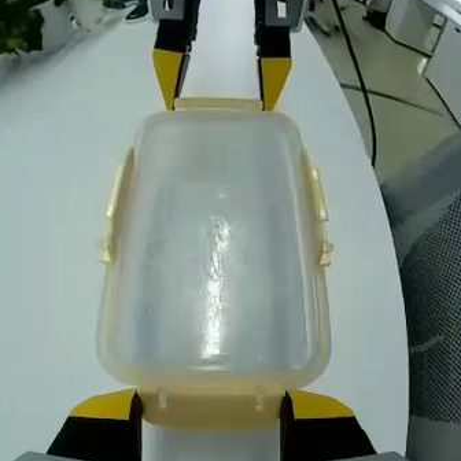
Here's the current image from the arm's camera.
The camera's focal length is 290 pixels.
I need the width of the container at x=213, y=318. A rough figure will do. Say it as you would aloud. four inches
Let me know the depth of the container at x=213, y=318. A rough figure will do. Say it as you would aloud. five inches
